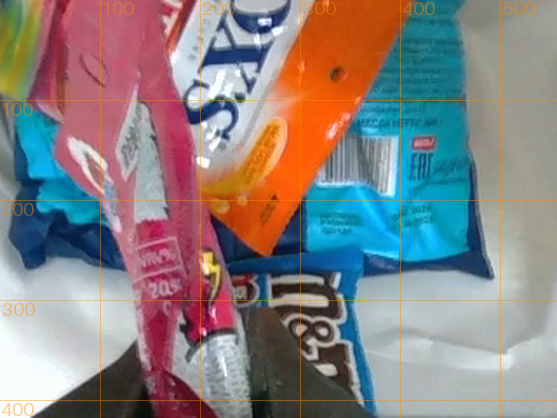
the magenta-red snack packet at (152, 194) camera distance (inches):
3.6
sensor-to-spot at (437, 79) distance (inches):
9.7
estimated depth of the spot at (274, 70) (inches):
8.8
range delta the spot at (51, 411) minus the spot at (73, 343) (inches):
-6.1
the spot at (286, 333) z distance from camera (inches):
4.8
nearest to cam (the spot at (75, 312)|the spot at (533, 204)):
spot at (75, 312)
